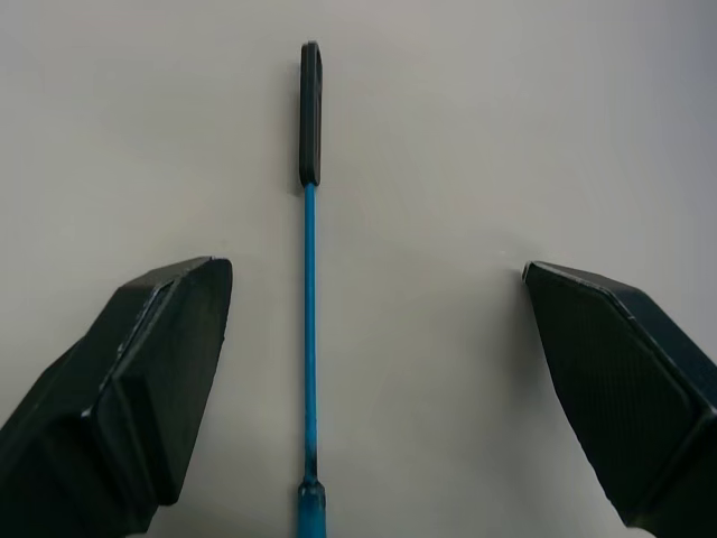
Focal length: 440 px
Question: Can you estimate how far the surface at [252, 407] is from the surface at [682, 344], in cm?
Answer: Straight line: 7.6 centimetres.

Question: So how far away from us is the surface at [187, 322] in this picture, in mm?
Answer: Estimated at 74 millimetres.

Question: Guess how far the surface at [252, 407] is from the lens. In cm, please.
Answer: 9.0 centimetres or so.

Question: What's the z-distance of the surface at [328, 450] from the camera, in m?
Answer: That's 0.089 metres.

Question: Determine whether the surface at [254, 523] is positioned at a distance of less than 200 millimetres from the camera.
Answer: Yes.

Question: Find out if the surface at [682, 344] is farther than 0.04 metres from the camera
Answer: Yes.

